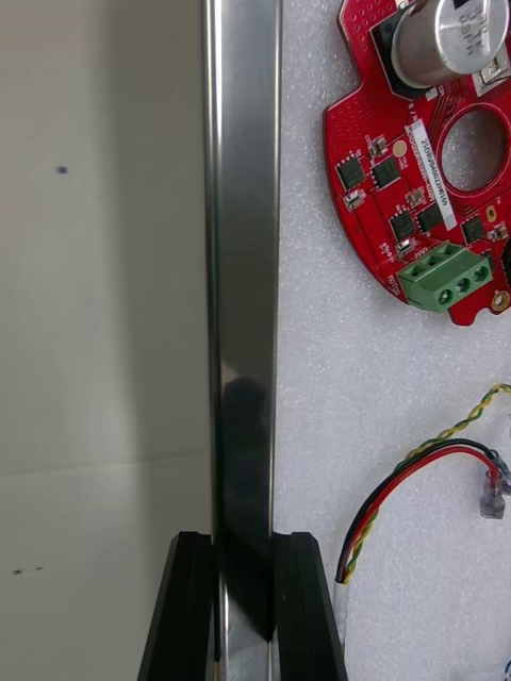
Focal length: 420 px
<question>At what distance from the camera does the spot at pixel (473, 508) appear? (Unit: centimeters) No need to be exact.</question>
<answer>About 18 cm from the camera.</answer>
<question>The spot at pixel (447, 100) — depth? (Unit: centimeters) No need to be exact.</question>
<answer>That's 12 cm.</answer>
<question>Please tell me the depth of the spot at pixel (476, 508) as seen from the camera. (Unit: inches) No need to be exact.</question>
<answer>7 in, roughly.</answer>
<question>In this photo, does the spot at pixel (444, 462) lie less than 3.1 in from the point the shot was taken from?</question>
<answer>no</answer>
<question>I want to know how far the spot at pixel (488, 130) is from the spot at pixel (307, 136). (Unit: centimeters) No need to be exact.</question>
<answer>That's roughly 6 cm.</answer>
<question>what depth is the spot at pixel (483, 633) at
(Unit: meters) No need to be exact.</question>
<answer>Its depth is about 0.21 m.</answer>
